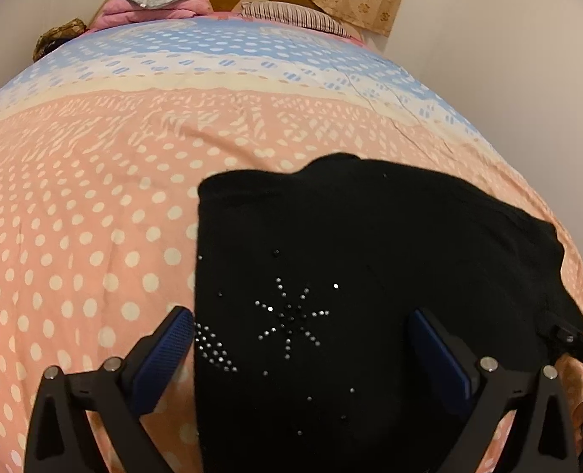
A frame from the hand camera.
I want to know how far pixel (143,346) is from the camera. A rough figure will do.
~7 cm
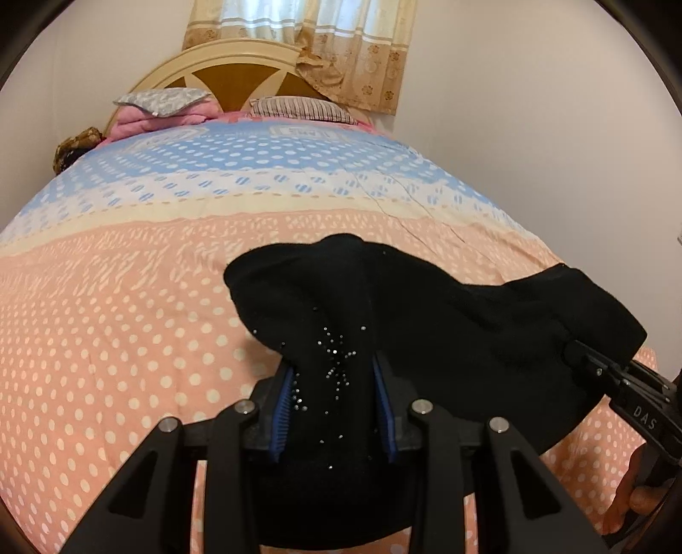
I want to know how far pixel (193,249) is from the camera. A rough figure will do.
~28 cm
